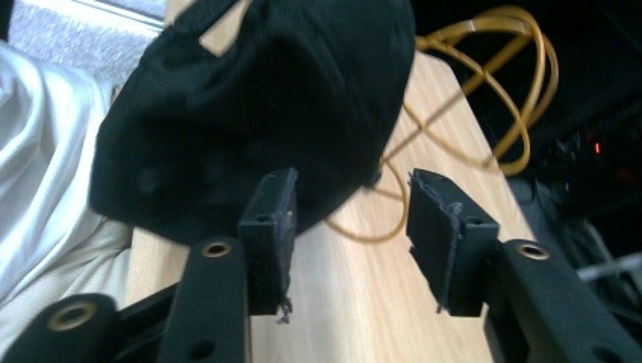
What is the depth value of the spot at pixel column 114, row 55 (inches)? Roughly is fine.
42 inches from the camera.
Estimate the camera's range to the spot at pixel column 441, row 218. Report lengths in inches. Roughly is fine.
It's about 3 inches away.
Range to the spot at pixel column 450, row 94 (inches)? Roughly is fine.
It's roughly 28 inches from the lens.
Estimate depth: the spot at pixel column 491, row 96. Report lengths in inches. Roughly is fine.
Maybe 60 inches.
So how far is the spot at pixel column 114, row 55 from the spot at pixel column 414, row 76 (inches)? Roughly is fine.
38 inches or so.
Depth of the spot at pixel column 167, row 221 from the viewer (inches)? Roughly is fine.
Looks like 8 inches.
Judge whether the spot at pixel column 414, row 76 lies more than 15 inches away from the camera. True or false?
true
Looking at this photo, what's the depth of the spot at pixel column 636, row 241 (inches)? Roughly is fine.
Around 67 inches.
